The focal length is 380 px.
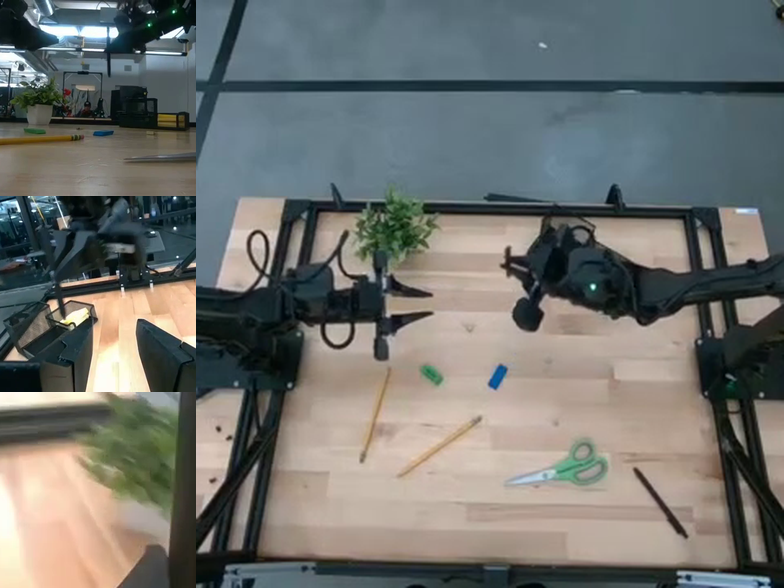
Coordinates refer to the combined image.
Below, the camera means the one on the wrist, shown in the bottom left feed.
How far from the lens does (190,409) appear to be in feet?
0.237

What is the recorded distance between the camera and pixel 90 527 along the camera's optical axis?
42.8 centimetres

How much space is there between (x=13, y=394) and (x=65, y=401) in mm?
86

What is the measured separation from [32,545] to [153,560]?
1.058ft

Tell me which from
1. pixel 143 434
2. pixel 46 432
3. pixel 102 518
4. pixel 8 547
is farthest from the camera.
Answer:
pixel 46 432

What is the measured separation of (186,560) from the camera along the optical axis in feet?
0.290

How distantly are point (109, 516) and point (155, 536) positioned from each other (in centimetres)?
6.0

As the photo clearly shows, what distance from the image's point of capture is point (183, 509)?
0.083m

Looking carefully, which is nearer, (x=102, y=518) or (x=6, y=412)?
(x=102, y=518)

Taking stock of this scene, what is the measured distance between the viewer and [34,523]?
1.408 feet

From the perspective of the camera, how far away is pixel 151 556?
0.310 ft

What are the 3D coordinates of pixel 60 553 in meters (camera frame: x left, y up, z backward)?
(0.036, -0.064, -0.396)

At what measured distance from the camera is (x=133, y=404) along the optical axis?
1.202ft

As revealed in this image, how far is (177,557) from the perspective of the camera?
0.294ft

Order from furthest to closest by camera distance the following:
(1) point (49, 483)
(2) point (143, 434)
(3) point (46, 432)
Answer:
(3) point (46, 432) > (1) point (49, 483) > (2) point (143, 434)

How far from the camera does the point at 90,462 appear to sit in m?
0.376

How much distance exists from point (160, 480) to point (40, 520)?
0.160 meters

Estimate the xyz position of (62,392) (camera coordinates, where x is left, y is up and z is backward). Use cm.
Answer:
(5.9, 16.7, -67.7)

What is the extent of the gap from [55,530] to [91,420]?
22.7 cm

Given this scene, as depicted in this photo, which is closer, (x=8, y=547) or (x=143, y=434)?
(x=143, y=434)

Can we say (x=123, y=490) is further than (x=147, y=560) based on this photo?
Yes

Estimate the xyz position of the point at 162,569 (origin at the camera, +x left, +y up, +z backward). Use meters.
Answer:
(-0.015, -0.018, -0.086)

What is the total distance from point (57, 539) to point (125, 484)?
0.113 m
